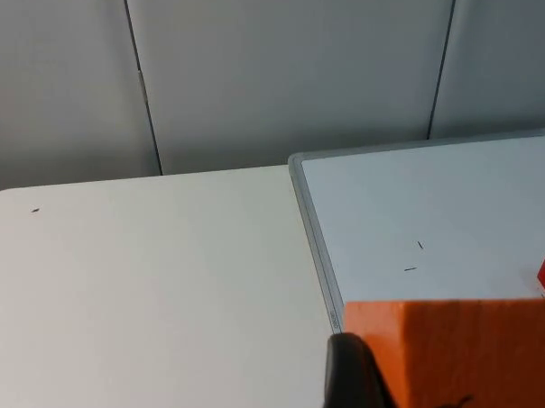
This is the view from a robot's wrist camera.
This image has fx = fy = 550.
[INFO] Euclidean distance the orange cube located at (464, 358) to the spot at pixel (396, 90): 28.4 inches
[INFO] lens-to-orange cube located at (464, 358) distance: 3.8 inches
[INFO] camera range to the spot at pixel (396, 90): 30.7 inches
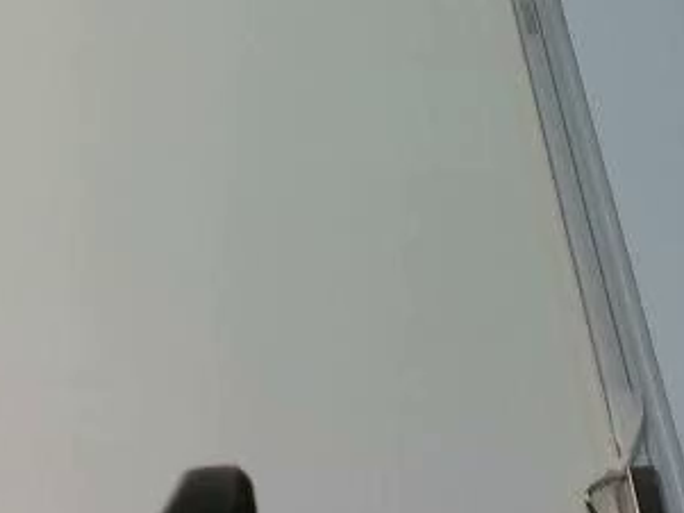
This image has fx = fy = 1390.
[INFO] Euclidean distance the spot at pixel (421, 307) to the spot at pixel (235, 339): 2.5 inches
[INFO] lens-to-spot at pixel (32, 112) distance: 21.1 inches
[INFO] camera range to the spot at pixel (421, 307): 18.8 inches
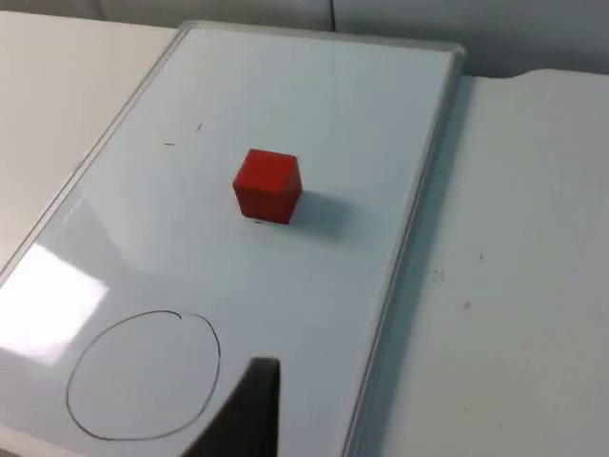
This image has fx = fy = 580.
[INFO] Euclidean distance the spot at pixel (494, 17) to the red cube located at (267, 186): 14.7 inches
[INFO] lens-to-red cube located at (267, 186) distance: 21.7 inches
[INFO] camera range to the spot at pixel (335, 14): 30.9 inches
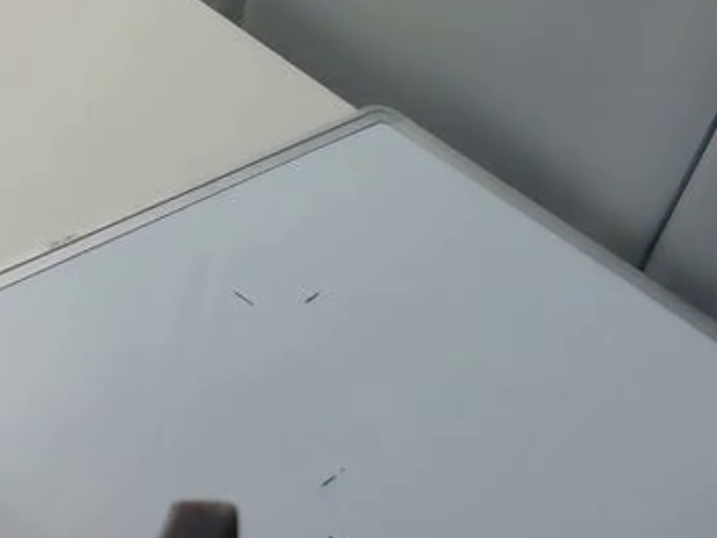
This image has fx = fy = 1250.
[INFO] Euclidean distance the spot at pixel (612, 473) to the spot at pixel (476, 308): 5.2 inches
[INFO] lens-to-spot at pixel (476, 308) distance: 30.0 inches
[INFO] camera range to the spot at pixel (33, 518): 22.2 inches
